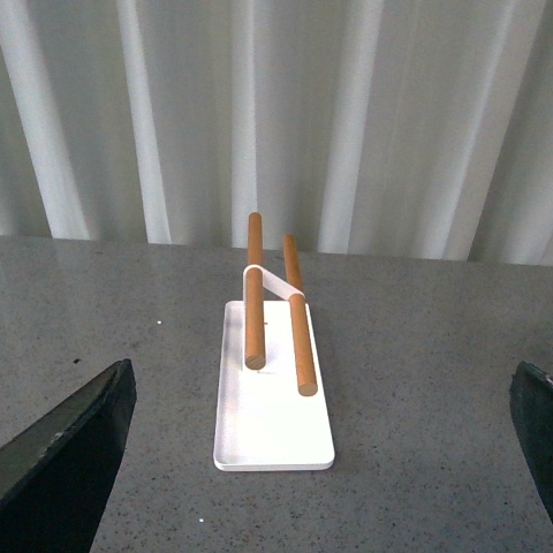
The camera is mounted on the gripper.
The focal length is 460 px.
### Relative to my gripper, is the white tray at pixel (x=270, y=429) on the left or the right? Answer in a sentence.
To bring the tool in line with the white tray at pixel (x=270, y=429), nudge it left.

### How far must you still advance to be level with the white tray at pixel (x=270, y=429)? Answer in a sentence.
Along the gripper's pointing direction, the white tray at pixel (x=270, y=429) lies ahead of the fingertips by 22.7 cm.

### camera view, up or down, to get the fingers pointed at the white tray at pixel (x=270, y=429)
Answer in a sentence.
For pointing at the white tray at pixel (x=270, y=429), the required shift in the wrist image is down.

